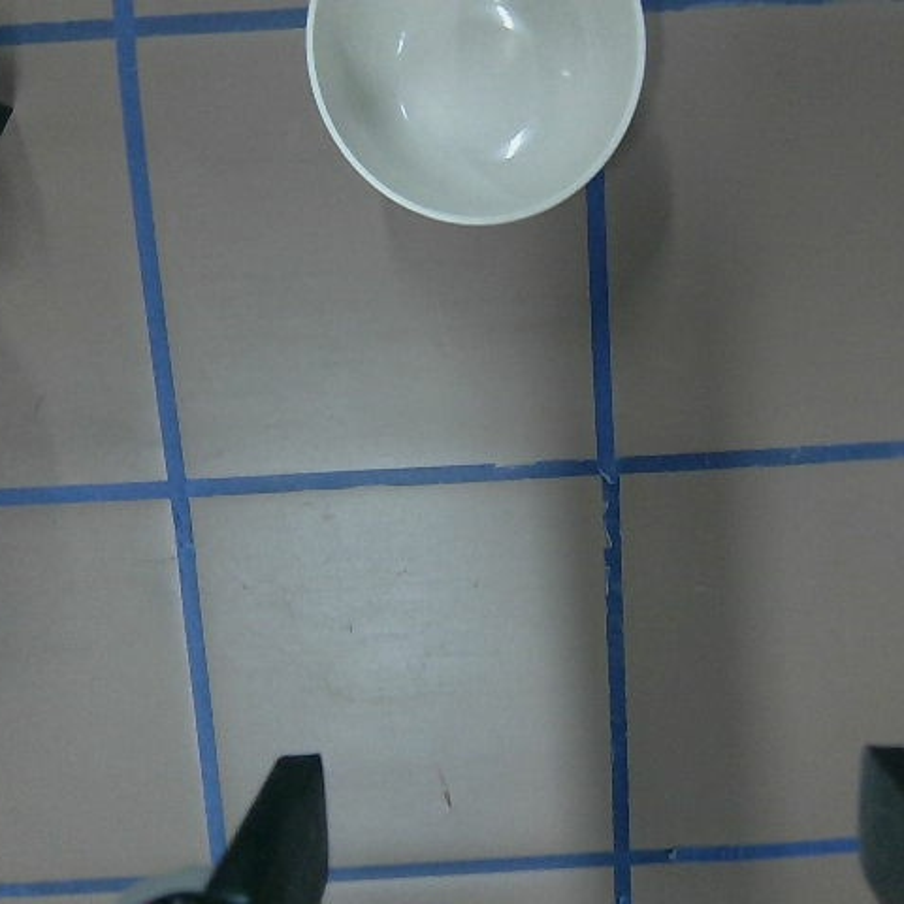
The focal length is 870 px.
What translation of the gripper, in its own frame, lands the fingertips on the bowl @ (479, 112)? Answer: The gripper should go 36 mm left, 202 mm up and 319 mm forward.
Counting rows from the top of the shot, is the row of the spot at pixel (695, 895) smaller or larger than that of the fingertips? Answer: The row number is larger for the spot at pixel (695, 895).
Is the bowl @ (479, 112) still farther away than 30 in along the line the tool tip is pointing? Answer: no
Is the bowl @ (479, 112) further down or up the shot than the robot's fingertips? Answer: The bowl @ (479, 112) is further up in the shot.
